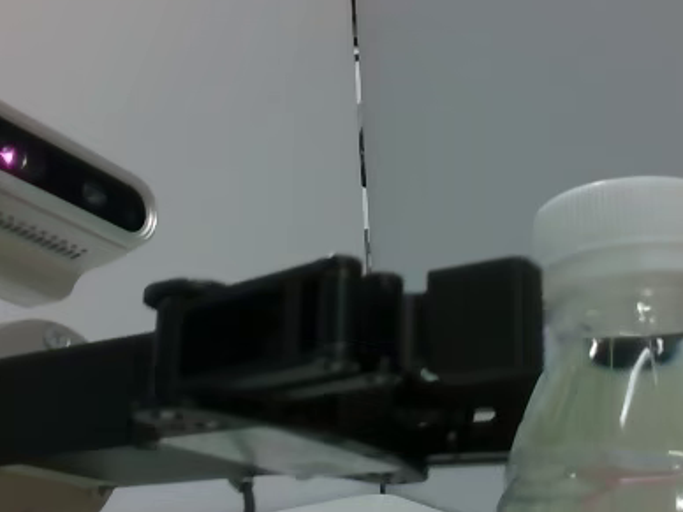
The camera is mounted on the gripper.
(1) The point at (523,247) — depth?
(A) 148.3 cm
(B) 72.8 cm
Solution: (B) 72.8 cm
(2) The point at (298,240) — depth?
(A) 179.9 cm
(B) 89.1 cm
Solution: (B) 89.1 cm
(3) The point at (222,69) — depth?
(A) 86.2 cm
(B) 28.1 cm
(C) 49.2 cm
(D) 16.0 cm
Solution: (A) 86.2 cm
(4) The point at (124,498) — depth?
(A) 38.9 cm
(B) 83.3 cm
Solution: (B) 83.3 cm
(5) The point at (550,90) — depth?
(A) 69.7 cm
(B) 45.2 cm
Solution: (A) 69.7 cm
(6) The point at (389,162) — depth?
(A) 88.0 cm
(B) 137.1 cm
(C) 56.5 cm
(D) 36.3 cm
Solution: (A) 88.0 cm
